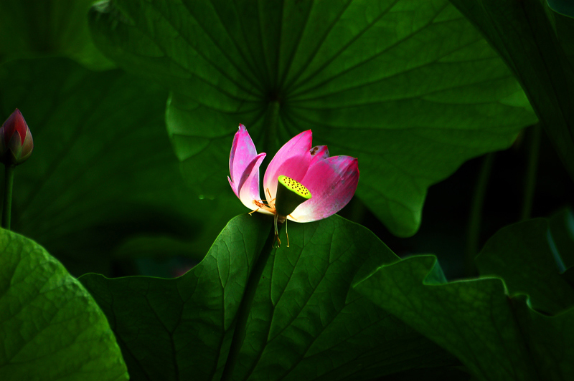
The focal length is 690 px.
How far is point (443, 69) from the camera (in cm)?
116.1
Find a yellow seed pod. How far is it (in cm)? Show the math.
Position in the image: (289, 195)
Edge pixels: (280, 221), (295, 180)
Size in pixels = sqrt((295 - 280)**2 + (221 - 180)**2) = 44 px
Actual size ~ 5.0 cm
Distance from the camera = focal length * actual size / size in pixels = 690 * 5.0 / 44 = 78.4 cm
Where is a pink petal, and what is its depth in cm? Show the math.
Position in the image: (289, 162)
Edge pixels: (265, 195), (311, 133)
Size in pixels = sqrt((311 - 265)**2 + (195 - 133)**2) = 77 px
Actual size ~ 9.2 cm
Distance from the camera = focal length * actual size / size in pixels = 690 * 9.2 / 77 = 82.4 cm
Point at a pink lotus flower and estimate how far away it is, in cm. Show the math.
Position in the image: (293, 179)
Edge pixels: (229, 167), (355, 189)
Size in pixels = sqrt((355 - 229)**2 + (189 - 167)**2) = 128 px
Actual size ~ 15.2 cm
Distance from the camera = focal length * actual size / size in pixels = 690 * 15.2 / 128 = 81.9 cm
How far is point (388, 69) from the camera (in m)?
1.176
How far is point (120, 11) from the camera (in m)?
1.118
